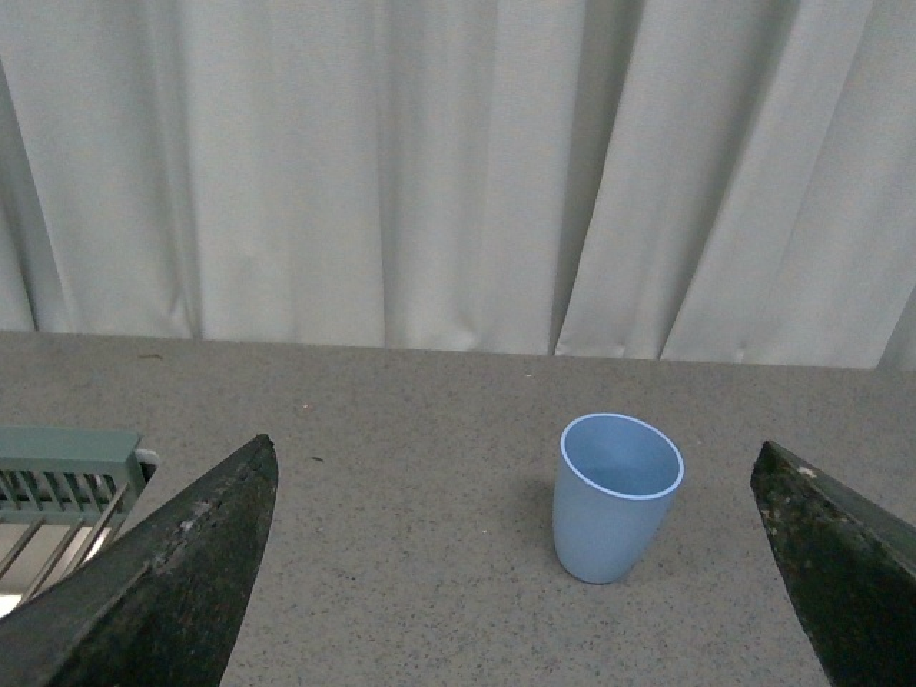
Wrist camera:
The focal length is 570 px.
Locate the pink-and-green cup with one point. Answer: This image doesn't seem to have a pink-and-green cup in it.
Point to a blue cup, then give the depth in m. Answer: column 617, row 495, 0.338 metres
